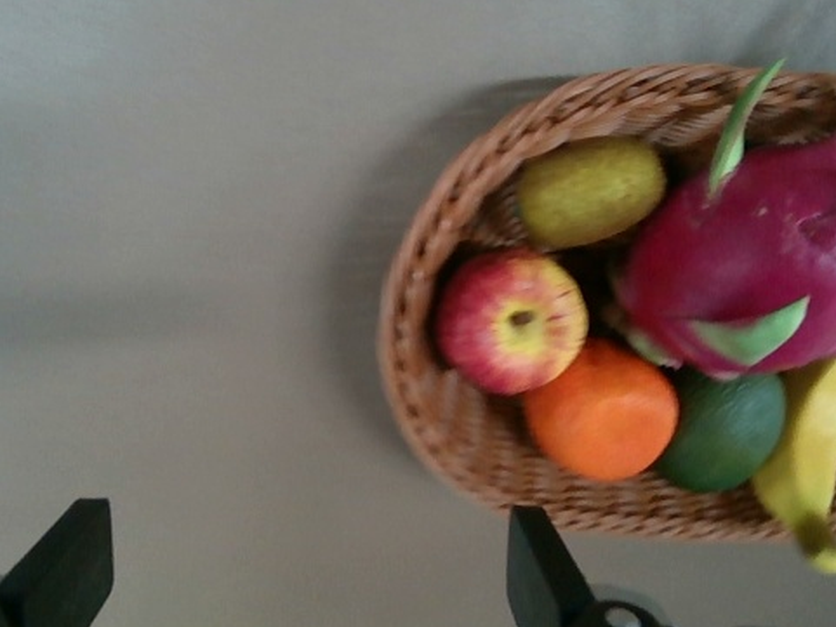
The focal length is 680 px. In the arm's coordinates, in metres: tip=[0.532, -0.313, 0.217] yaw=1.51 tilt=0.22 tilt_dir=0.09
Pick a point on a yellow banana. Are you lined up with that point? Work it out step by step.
Yellow banana: pixel (831, 393)
Where the gripper would land: (320, 278)
Offset right in the image ~ 0.264 m
Offset up in the image ~ -0.051 m
Image right, in the arm's axes = (cos(yaw), sin(yaw)) = (cos(1.51), sin(1.51)) = (0.061, 0.998)
Image up, in the arm's axes = (-sin(yaw), cos(yaw)) = (-0.998, 0.061)
Move = offset right * image right + offset up * image up = 0.264 * (0.061, 0.998) + (-0.051) * (-0.998, 0.061) = (0.067, 0.260) m
Goal = tip + move = (0.532, -0.313) + (0.067, 0.260) = (0.599, -0.053) m
Length of the move = sqrt(0.067**2 + 0.260**2) = 0.268 m
Lined up (within 0.02 m)? 0.268 >= 0.02, so no
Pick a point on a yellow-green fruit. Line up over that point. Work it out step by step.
Yellow-green fruit: pixel (593, 186)
Where the gripper would land: (320, 278)
Offset right in the image ~ 0.123 m
Offset up in the image ~ 0.061 m
Image right, in the arm's axes = (cos(yaw), sin(yaw)) = (cos(1.51), sin(1.51)) = (0.061, 0.998)
Image up, in the arm's axes = (-sin(yaw), cos(yaw)) = (-0.998, 0.061)
Move = offset right * image right + offset up * image up = 0.123 * (0.061, 0.998) + 0.061 * (-0.998, 0.061) = (-0.053, 0.126) m
Goal = tip + move = (0.532, -0.313) + (-0.053, 0.126) = (0.479, -0.187) m
Length of the move = sqrt((-0.053)**2 + 0.126**2) = 0.137 m
Already lined up (within 0.02 m)? 0.137 >= 0.02, so no
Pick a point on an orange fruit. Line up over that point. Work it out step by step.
Orange fruit: pixel (600, 421)
Where the gripper would land: (320, 278)
Offset right in the image ~ 0.134 m
Offset up in the image ~ -0.052 m
Image right, in the arm's axes = (cos(yaw), sin(yaw)) = (cos(1.51), sin(1.51)) = (0.061, 0.998)
Image up, in the arm's axes = (-sin(yaw), cos(yaw)) = (-0.998, 0.061)
Move = offset right * image right + offset up * image up = 0.134 * (0.061, 0.998) + (-0.052) * (-0.998, 0.061) = (0.060, 0.131) m
Goal = tip + move = (0.532, -0.313) + (0.060, 0.131) = (0.592, -0.182) m
Length of the move = sqrt(0.060**2 + 0.131**2) = 0.144 m
Already lined up (within 0.02 m)? 0.144 >= 0.02, so no
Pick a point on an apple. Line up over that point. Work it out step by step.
Apple: pixel (511, 311)
Where the gripper would land: (320, 278)
Offset right in the image ~ 0.090 m
Offset up in the image ~ 0.002 m
Image right, in the arm's axes = (cos(yaw), sin(yaw)) = (cos(1.51), sin(1.51)) = (0.061, 0.998)
Image up, in the arm's axes = (-sin(yaw), cos(yaw)) = (-0.998, 0.061)
Move = offset right * image right + offset up * image up = 0.090 * (0.061, 0.998) + 0.002 * (-0.998, 0.061) = (0.003, 0.090) m
Goal = tip + move = (0.532, -0.313) + (0.003, 0.090) = (0.535, -0.223) m
Length of the move = sqrt(0.003**2 + 0.090**2) = 0.090 m
Already lined up (within 0.02 m)? 0.090 >= 0.02, so no
